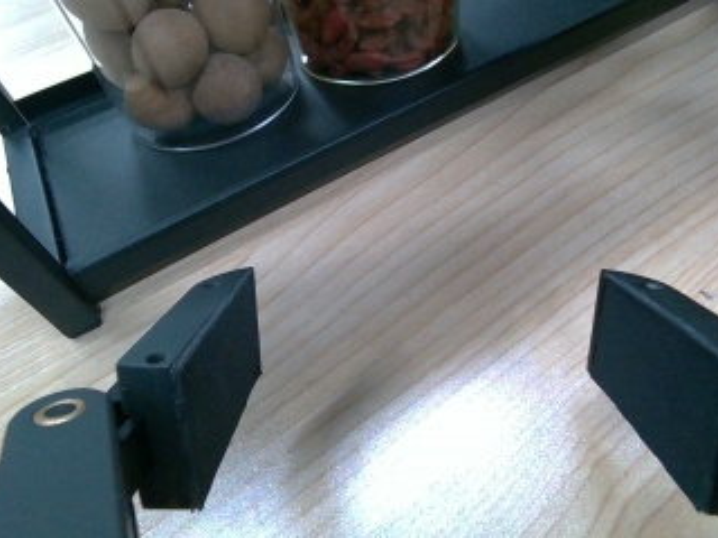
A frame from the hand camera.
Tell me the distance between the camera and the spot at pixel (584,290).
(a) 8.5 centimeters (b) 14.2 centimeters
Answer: b
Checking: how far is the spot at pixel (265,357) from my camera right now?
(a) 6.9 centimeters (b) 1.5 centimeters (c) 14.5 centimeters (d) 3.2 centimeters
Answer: c
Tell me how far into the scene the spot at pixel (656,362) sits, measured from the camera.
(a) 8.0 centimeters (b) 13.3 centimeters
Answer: a
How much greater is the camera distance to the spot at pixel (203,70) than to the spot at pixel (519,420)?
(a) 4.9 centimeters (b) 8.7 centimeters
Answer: a
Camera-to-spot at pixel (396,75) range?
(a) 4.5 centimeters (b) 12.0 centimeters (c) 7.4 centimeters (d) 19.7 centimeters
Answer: d
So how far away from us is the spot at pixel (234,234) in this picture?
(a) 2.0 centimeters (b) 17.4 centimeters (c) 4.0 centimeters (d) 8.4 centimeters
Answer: b
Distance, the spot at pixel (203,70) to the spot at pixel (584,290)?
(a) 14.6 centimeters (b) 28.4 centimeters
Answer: a
